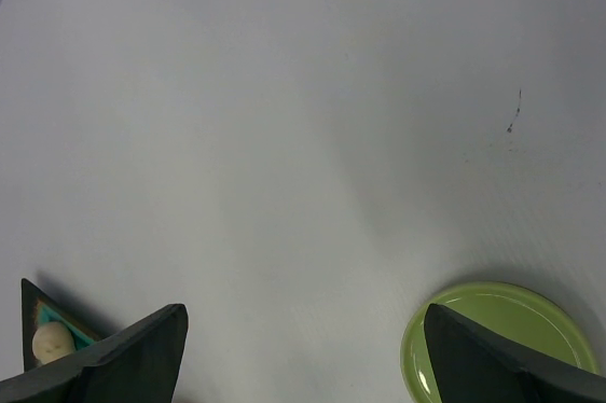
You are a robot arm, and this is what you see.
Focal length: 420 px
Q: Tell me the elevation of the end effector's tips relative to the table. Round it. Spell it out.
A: Fifteen centimetres.
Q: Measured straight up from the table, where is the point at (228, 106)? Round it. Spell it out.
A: Zero centimetres.
